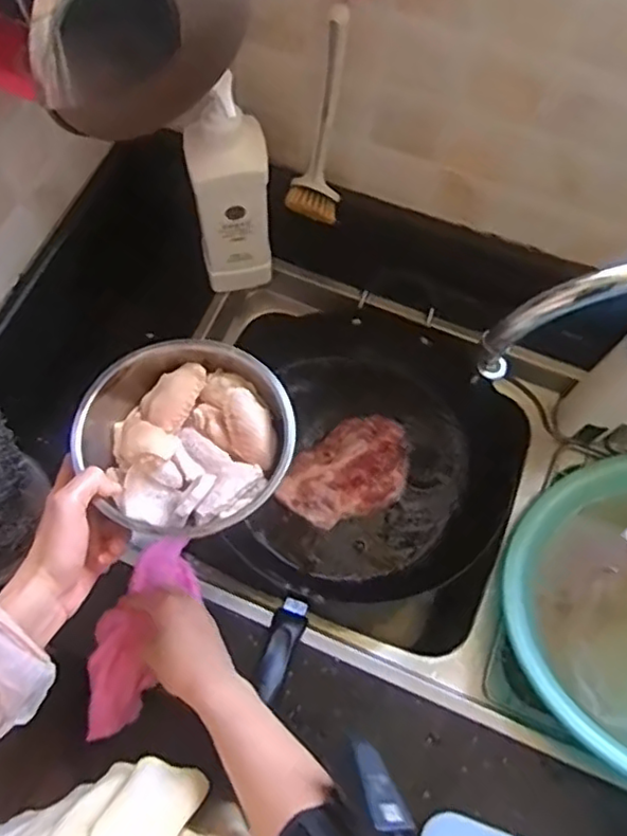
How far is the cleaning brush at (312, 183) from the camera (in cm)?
67.8
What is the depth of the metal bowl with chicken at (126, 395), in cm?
55.6
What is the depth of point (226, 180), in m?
0.70
